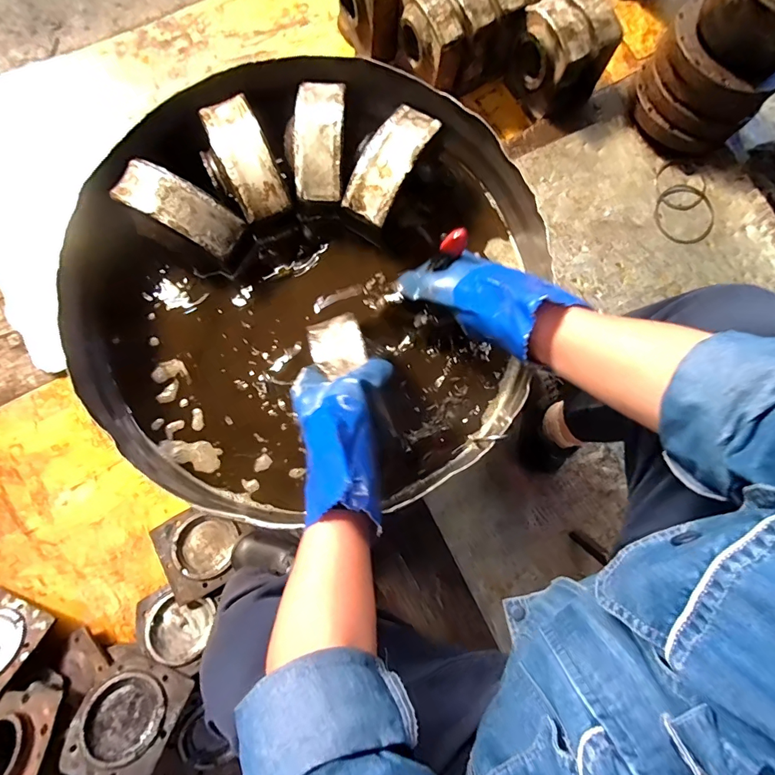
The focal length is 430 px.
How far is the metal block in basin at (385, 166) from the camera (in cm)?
53.9
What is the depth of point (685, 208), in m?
0.970
